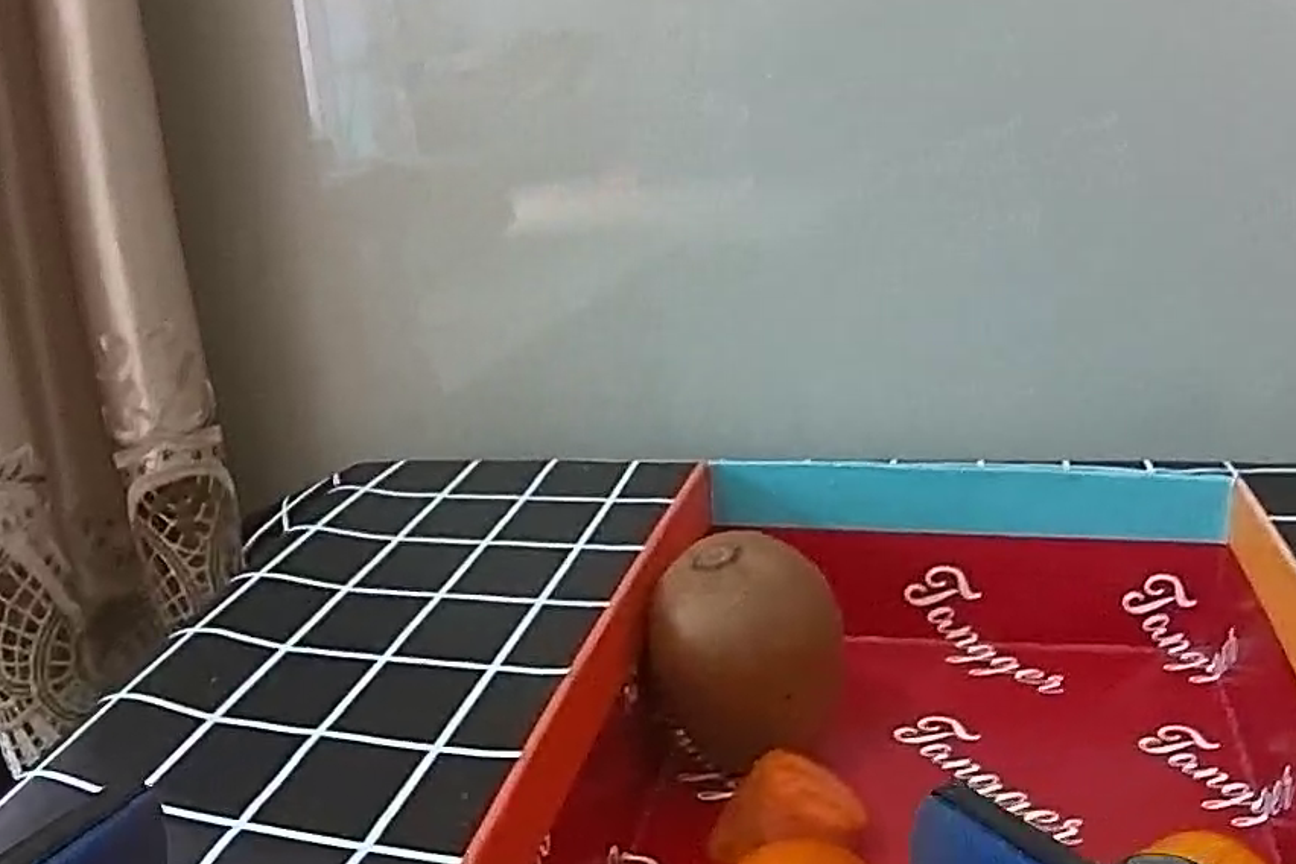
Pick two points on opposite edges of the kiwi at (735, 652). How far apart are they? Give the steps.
Real span ≈ 4.8 cm
Opposite edges: (647, 652), (843, 652)
Apparent span = 843 - 647 = 196 px
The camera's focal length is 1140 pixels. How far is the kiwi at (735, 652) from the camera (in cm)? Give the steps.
Distance from the camera = focal length × real span / apparent span = 1140 × 4.8 / 196 = 27.9 cm
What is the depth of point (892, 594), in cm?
33.5
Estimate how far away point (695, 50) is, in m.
0.49
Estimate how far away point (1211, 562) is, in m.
0.29
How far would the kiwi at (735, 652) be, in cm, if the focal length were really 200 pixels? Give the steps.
Distance from the camera = focal length × real span / apparent span = 200 × 4.8 / 196 = 4.9 cm
